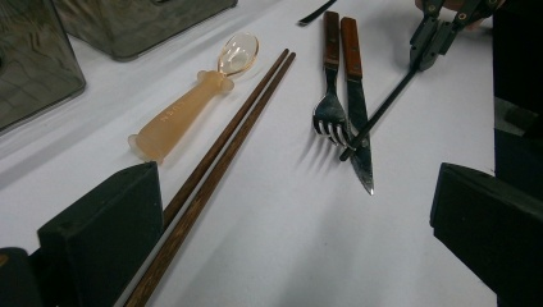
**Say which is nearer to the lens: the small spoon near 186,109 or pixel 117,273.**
Pixel 117,273, by the look of it.

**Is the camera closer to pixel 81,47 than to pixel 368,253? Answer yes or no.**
No

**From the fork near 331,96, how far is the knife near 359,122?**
Looks like 1.2 inches.

